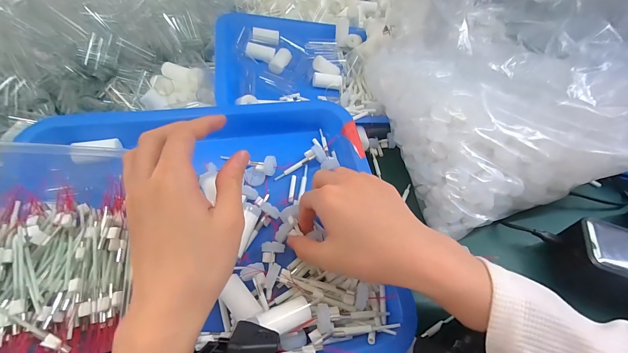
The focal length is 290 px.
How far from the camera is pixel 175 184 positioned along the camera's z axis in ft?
0.524

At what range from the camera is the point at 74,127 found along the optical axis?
290 millimetres

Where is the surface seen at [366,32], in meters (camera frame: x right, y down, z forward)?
(0.086, -0.237, 0.470)

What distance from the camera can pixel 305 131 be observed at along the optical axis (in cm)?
34.4

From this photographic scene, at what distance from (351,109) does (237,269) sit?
0.237 metres

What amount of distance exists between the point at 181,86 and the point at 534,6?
1.484ft

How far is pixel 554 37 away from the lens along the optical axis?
34.4 centimetres

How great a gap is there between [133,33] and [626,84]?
24.26 inches

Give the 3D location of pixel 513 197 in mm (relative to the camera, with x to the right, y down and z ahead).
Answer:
(201, 22, 288)

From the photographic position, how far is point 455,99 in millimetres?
300

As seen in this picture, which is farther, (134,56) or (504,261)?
(134,56)

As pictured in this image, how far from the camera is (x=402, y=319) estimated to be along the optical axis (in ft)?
0.735

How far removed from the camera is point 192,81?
0.363m

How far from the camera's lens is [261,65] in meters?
0.394

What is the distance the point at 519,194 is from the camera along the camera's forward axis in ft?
0.938

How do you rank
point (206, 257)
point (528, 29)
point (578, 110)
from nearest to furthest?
point (206, 257) → point (578, 110) → point (528, 29)

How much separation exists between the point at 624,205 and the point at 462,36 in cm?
27.8

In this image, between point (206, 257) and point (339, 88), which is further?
point (339, 88)

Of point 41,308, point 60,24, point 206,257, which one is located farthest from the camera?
point 60,24

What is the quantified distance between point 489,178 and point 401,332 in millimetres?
166

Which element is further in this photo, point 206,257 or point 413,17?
point 413,17

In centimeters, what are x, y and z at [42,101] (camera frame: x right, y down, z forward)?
(-33.7, -9.4, 35.5)

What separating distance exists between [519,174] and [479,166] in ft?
0.137
